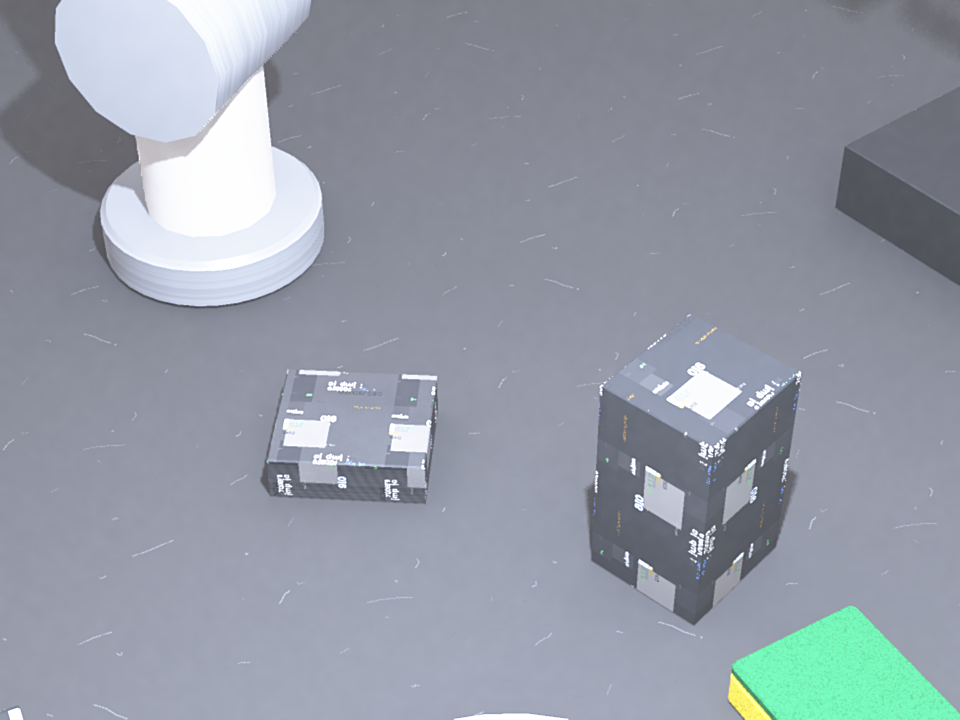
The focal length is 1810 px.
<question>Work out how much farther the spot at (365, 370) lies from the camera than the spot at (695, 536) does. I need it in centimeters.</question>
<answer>Something like 18.6 cm.</answer>
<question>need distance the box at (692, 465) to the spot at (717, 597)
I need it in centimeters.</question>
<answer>They're about 10.4 cm apart.</answer>
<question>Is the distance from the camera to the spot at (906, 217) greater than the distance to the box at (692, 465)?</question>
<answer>yes</answer>
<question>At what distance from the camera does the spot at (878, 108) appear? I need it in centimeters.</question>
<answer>It's roughly 126.2 cm from the lens.</answer>
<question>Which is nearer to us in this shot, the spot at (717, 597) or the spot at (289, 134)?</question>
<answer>Closer: the spot at (717, 597)</answer>
